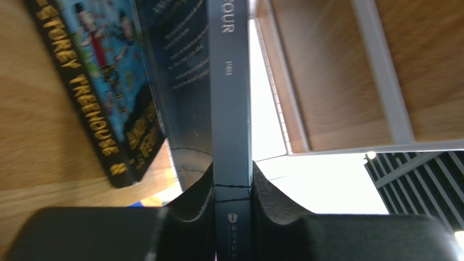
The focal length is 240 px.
[request] What is the projected distance from the fingertips to the yellow-black Treehouse book at (90, 92) along the approach direction?
[reply] 0.035 m
[request] Would lining up on the yellow-black Treehouse book at (90, 92) mean heading right? (yes/no)
[reply] No
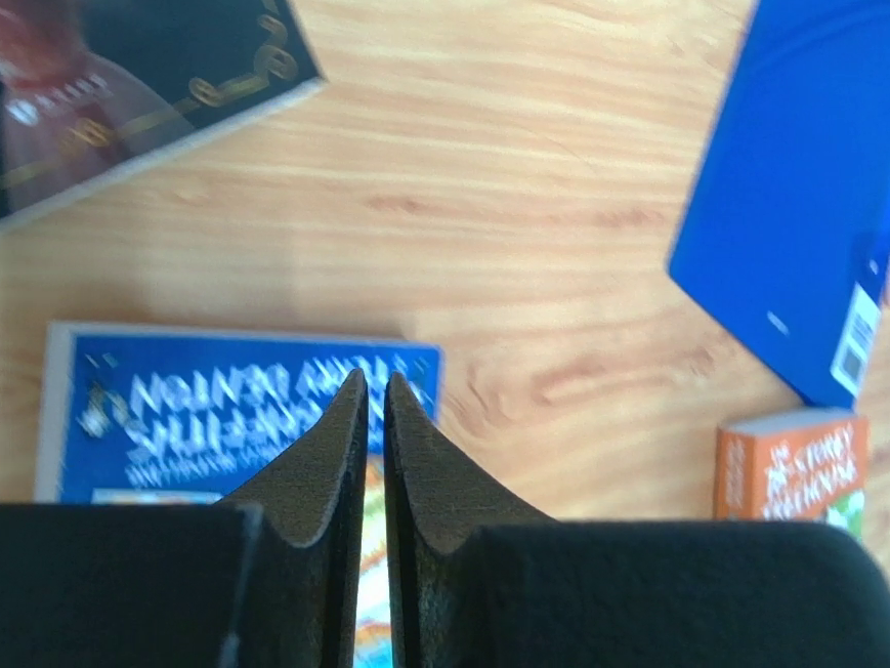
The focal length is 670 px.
[request] What is the projected distance from the fingertips to the large blue folder along the approach direction?
[reply] 0.275 m
[request] Would lining up on the orange Treehouse book at (791, 469) mean heading right? (yes/no)
[reply] Yes
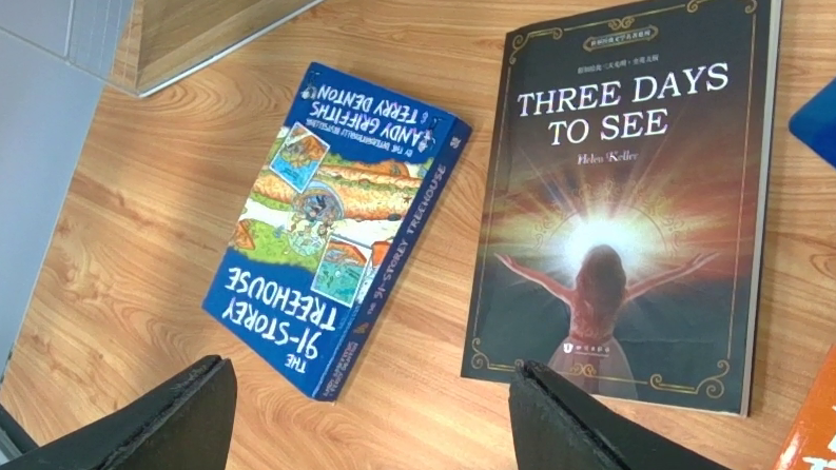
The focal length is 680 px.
[request] What is the projected distance from the fingertips to the blue Treehouse book at (335, 226) along the approach direction?
[reply] 0.235 m
[request] Would lining up on the blue Treehouse book at (335, 226) mean heading right? (yes/no)
[reply] No
